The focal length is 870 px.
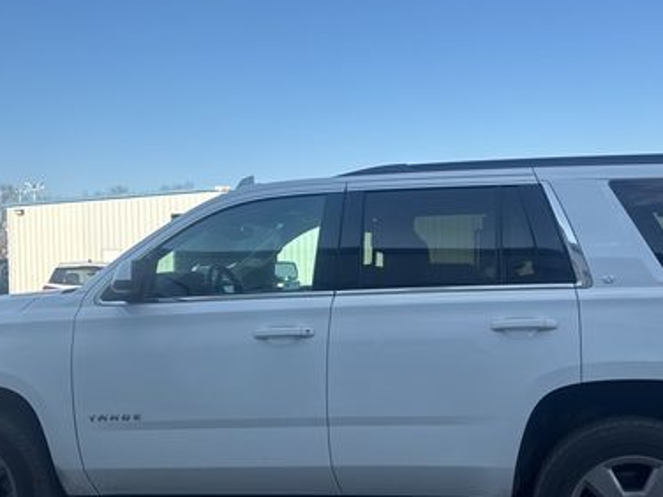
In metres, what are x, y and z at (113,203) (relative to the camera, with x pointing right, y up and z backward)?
(-6.33, 1.30, -26.24)

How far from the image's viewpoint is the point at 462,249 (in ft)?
13.4

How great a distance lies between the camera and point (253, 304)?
418 cm

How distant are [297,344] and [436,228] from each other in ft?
2.83

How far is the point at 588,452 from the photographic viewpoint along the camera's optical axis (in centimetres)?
375

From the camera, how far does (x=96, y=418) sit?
168 inches

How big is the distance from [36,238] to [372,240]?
25542 millimetres

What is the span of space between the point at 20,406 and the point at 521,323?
253cm

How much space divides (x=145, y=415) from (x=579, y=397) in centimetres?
203

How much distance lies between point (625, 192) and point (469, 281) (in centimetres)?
84

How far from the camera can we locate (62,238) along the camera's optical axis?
27404mm

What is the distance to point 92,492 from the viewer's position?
4.35m

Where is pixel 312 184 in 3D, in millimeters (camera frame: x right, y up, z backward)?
(-89, 321, -4425)

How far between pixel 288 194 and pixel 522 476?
179 centimetres

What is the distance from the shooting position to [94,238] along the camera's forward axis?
88.1ft

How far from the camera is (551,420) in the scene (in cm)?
399

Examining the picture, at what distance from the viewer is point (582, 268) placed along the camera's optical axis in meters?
3.90

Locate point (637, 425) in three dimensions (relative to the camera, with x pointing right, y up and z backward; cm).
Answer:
(135, -78, -375)
